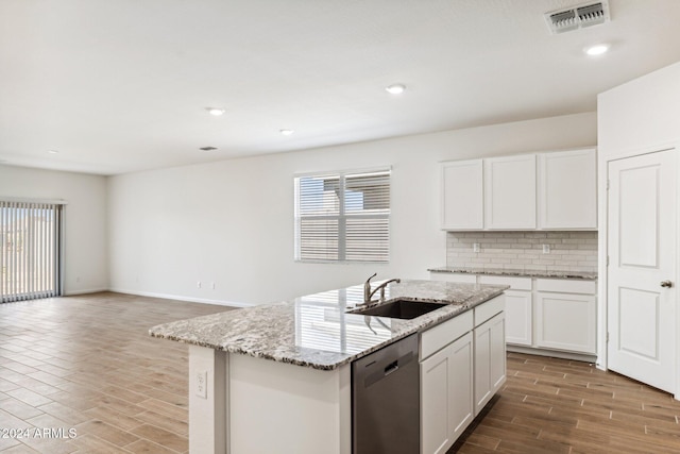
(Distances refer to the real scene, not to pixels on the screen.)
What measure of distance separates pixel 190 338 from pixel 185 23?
80.7 inches

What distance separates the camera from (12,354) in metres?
4.79

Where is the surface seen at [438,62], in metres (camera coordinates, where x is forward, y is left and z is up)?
(3.41, -0.79, 1.33)

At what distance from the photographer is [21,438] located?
9.30ft

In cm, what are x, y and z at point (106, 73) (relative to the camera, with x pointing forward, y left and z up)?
(362, 200, 131)

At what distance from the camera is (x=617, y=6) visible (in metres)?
2.59

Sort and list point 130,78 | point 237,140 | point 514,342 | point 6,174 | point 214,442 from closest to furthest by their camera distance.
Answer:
point 214,442, point 130,78, point 514,342, point 237,140, point 6,174

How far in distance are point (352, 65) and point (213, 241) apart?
556cm

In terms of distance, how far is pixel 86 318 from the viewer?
679 cm

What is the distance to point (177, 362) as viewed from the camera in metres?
4.46

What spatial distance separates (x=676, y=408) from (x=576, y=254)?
192cm

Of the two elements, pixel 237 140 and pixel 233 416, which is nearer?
pixel 233 416

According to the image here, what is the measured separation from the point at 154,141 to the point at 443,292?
512 cm

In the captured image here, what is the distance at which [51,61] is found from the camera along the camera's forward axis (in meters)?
3.34

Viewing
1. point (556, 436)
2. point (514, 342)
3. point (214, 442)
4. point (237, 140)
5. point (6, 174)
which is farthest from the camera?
point (6, 174)

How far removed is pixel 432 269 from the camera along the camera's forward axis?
5.21m

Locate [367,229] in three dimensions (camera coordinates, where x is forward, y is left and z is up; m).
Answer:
(6.40, -0.41, -0.03)

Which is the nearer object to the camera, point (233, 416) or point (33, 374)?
point (233, 416)

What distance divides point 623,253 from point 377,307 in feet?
9.07

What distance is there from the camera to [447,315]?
2.39 metres

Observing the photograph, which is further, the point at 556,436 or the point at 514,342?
the point at 514,342

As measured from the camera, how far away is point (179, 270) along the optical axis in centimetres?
870

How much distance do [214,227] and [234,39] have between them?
5.57m
